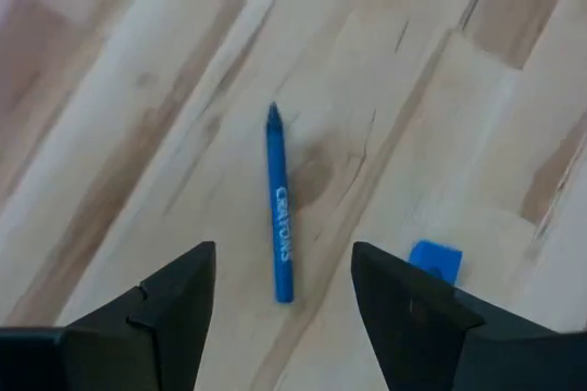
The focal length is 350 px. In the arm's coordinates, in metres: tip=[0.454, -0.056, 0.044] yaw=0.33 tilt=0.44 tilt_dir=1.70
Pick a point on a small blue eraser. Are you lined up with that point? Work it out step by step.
Small blue eraser: at (434, 261)
Where the gripper would land: (270, 250)
Offset right in the image ~ 0.077 m
Offset up in the image ~ -0.005 m
Image right, in the arm's axes = (cos(yaw), sin(yaw)) = (cos(0.33), sin(0.33)) = (0.946, 0.324)
Image up, in the arm's axes = (-sin(yaw), cos(yaw)) = (-0.324, 0.946)
Move = offset right * image right + offset up * image up = 0.077 * (0.946, 0.324) + (-0.005) * (-0.324, 0.946) = (0.074, 0.020) m
Target = tip + move = (0.454, -0.056) + (0.074, 0.020) = (0.528, -0.036) m
Distance to move = sqrt(0.074**2 + 0.020**2) = 0.077 m
Lined up (within 0.02 m)? 0.077 >= 0.02, so no
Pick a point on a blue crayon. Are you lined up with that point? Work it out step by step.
Blue crayon: at (278, 206)
Where the gripper would land: (270, 250)
Offset right in the image ~ 0.004 m
Offset up in the image ~ 0.020 m
Image right, in the arm's axes = (cos(yaw), sin(yaw)) = (cos(0.33), sin(0.33)) = (0.946, 0.324)
Image up, in the arm's axes = (-sin(yaw), cos(yaw)) = (-0.324, 0.946)
Move = offset right * image right + offset up * image up = 0.004 * (0.946, 0.324) + 0.020 * (-0.324, 0.946) = (-0.003, 0.020) m
Target = tip + move = (0.454, -0.056) + (-0.003, 0.020) = (0.451, -0.036) m
Distance to move = sqrt((-0.003)**2 + 0.020**2) = 0.02022 m
Lined up (within 0.02 m)? 0.02022 >= 0.02, so no
